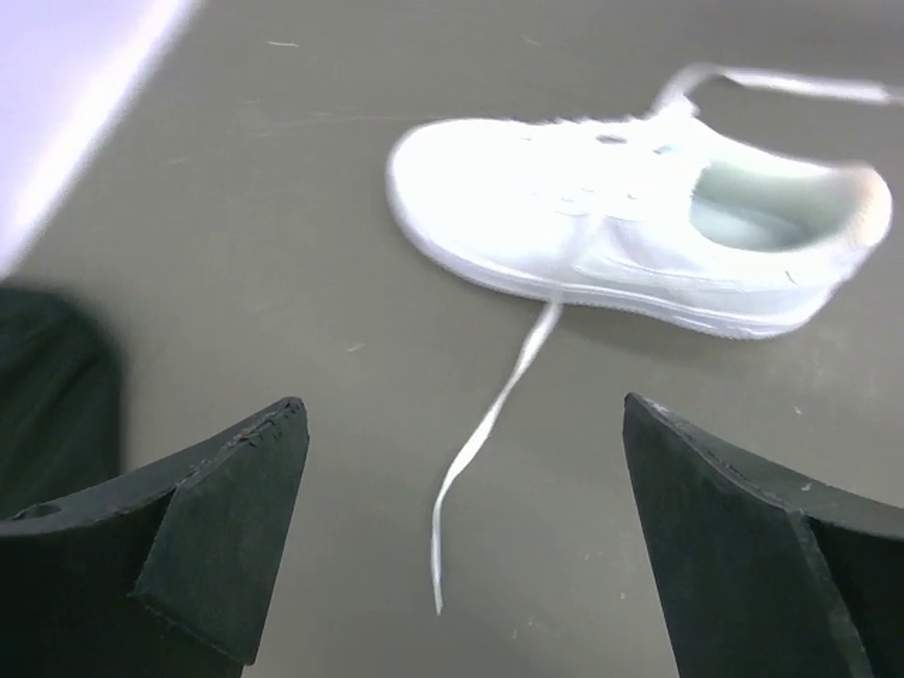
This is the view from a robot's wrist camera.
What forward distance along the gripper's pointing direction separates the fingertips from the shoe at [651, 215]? Still 13 centimeters.
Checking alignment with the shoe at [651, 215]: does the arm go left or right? Hmm, right.
